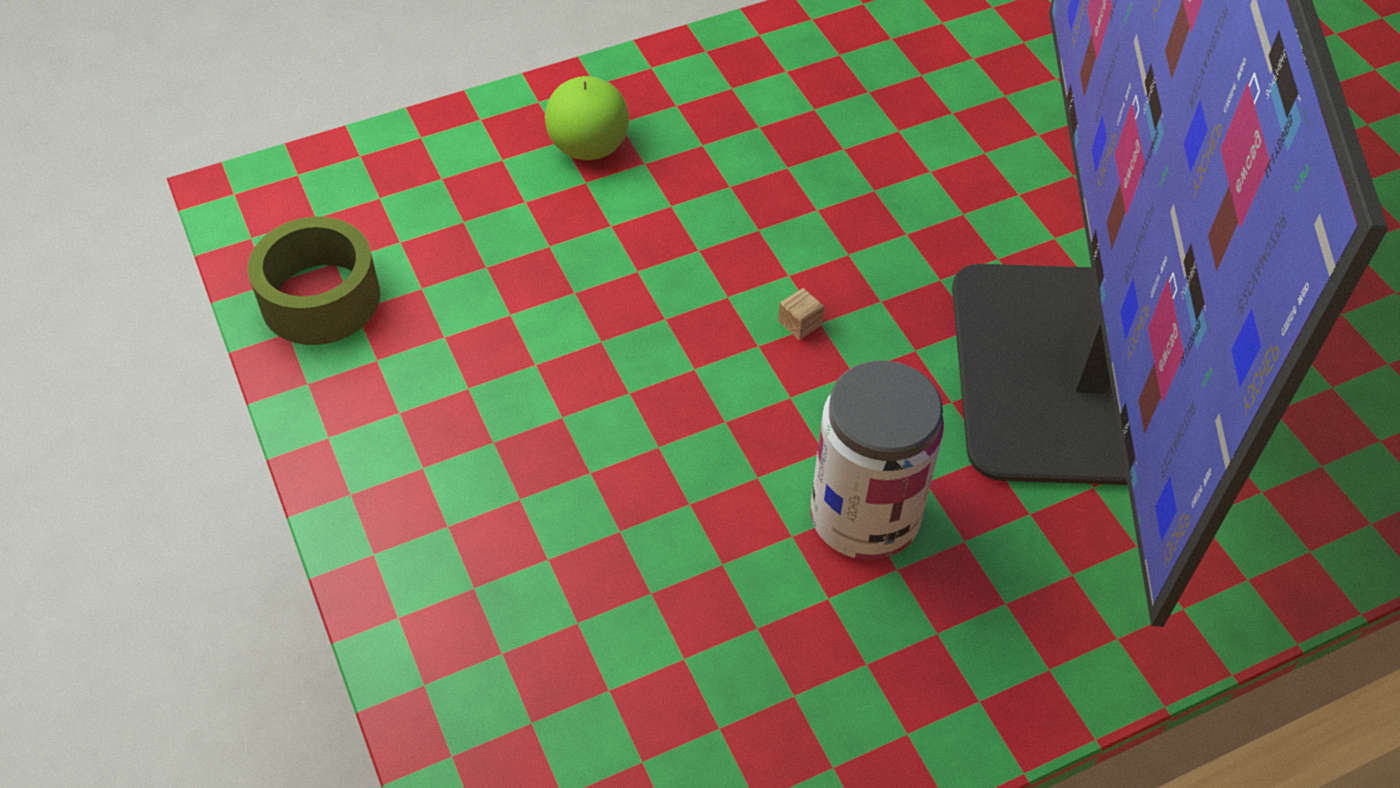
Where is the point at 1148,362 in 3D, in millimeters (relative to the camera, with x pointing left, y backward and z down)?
(-291, -962, -20)

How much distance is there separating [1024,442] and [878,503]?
18.3 centimetres

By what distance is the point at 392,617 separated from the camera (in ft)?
3.537

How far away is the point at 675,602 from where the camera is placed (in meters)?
1.088

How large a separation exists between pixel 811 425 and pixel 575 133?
13.69 inches

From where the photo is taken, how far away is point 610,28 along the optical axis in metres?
2.383

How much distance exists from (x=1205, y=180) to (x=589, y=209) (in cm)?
60.7

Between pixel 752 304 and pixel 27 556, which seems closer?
pixel 752 304

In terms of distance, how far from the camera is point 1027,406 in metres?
1.186

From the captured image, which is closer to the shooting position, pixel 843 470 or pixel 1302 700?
pixel 843 470

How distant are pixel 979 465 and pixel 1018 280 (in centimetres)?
19.7

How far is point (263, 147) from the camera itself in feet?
7.260

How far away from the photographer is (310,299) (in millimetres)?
1194

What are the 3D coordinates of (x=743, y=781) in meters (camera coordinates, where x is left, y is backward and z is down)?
(-0.030, -1.007, 0.264)

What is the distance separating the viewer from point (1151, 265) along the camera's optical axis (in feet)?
3.156

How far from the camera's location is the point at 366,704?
1037 mm
